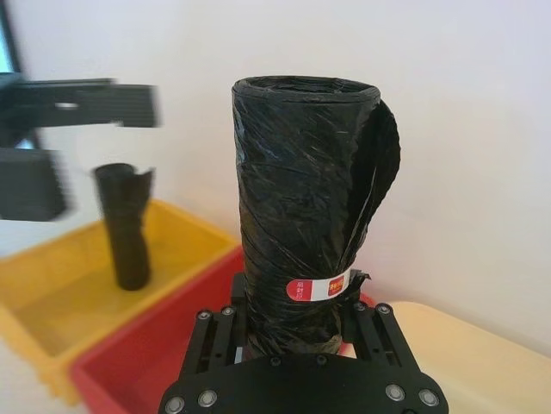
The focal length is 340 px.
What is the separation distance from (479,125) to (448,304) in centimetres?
18.3

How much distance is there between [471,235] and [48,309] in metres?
0.482

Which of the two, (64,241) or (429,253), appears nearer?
(429,253)

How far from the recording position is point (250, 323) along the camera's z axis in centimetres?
14.8

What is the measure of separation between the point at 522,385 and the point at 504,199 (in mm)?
168

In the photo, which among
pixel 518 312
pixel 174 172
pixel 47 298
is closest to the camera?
pixel 518 312

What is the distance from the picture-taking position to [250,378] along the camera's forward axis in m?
0.108

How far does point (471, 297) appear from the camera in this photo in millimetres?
325

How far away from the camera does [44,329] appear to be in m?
0.392

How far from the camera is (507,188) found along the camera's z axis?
269mm

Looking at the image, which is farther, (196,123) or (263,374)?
(196,123)

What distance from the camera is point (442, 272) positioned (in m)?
0.332

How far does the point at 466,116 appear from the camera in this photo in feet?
0.875

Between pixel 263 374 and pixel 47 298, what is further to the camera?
pixel 47 298

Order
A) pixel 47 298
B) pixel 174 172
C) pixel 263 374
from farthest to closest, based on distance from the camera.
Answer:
pixel 174 172, pixel 47 298, pixel 263 374

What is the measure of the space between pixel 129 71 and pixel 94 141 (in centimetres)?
19.3

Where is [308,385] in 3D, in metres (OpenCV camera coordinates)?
(0.011, 0.055, 0.105)

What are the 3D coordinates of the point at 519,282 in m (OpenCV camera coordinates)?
(0.214, 0.065, 0.293)

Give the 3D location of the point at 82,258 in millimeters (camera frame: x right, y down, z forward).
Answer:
(-259, 69, 456)

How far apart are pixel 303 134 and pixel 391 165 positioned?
0.104ft

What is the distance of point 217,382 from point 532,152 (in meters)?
0.272

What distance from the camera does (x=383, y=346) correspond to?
0.440ft

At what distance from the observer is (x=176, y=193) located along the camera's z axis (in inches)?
23.51
